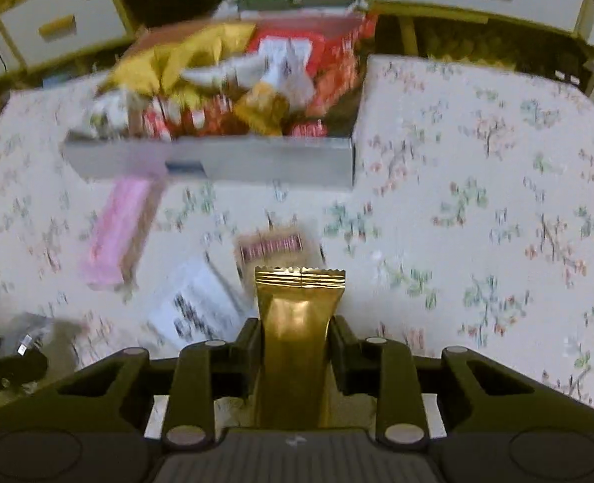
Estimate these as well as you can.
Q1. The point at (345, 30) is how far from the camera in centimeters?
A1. Roughly 33.0cm.

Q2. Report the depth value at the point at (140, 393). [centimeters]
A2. Roughly 7.5cm.

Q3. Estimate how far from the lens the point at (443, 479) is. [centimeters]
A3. Roughly 4.4cm.

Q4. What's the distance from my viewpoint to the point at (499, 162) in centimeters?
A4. Roughly 26.2cm.

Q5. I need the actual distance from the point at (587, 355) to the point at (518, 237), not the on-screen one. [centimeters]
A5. Roughly 9.8cm.

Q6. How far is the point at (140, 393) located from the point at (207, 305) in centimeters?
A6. Roughly 13.5cm.

